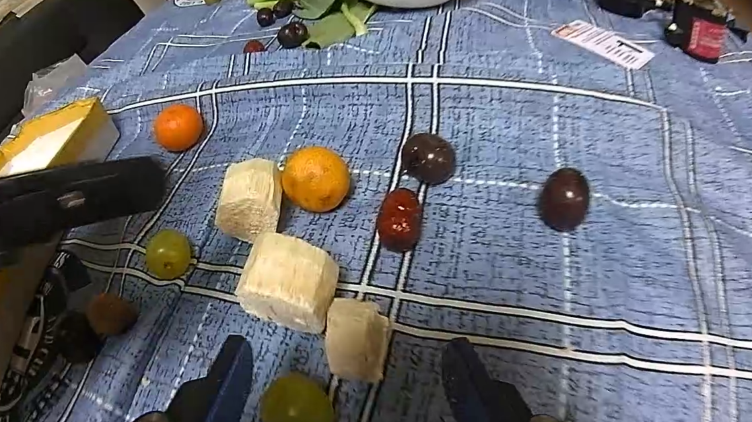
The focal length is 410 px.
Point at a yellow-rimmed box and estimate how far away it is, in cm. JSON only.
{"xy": [41, 143], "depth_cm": 32.7}
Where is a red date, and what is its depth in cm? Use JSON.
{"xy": [399, 219], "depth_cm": 16.9}
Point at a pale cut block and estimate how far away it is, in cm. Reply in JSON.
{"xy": [249, 199], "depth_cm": 17.8}
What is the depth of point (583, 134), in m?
0.20
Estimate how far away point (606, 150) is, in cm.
19.0
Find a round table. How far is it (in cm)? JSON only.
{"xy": [682, 126], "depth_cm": 16.6}
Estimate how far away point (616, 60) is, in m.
0.24
